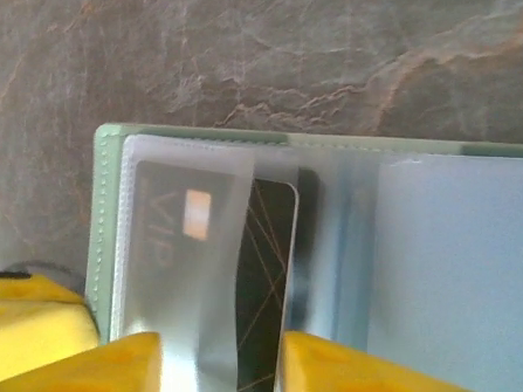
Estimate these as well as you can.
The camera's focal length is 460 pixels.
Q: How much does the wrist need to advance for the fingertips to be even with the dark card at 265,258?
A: about 17 millimetres
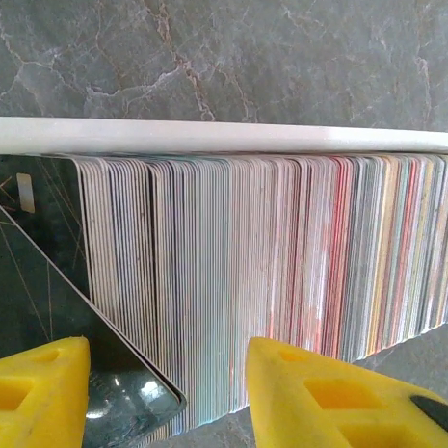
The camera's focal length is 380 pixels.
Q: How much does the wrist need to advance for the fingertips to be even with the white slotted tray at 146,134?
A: about 36 millimetres
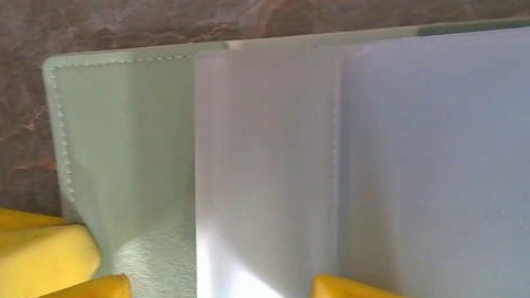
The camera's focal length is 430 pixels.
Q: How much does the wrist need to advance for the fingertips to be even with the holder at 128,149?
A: about 42 millimetres
